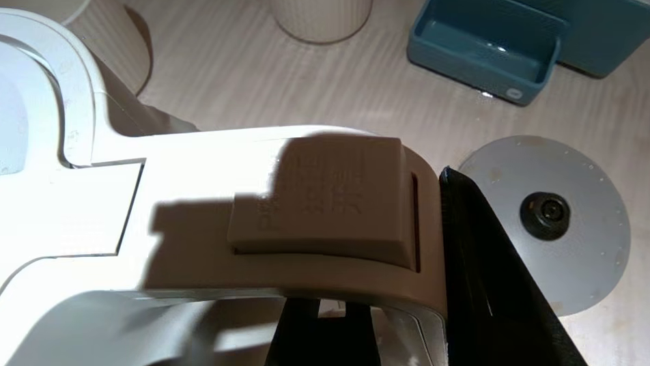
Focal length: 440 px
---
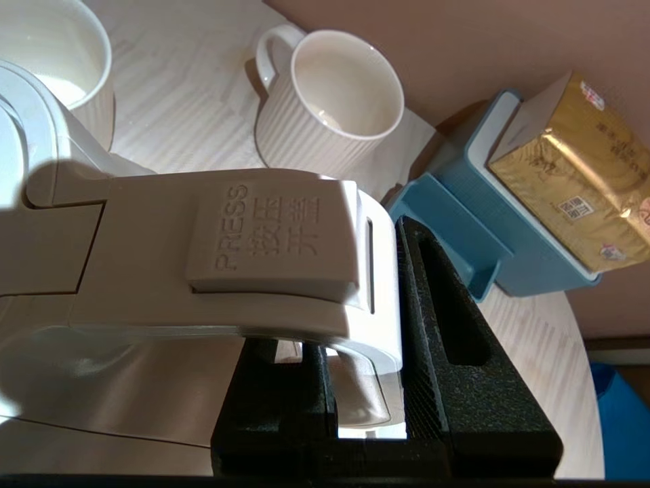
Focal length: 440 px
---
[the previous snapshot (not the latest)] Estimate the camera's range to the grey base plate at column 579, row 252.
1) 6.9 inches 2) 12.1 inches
2
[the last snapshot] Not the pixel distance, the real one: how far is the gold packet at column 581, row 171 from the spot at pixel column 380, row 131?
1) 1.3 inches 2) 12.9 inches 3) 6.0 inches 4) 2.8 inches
3
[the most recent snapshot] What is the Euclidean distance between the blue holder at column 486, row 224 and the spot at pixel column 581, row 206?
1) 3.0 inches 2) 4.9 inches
1
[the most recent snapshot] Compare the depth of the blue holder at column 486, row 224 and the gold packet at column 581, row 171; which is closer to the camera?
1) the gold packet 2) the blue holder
1
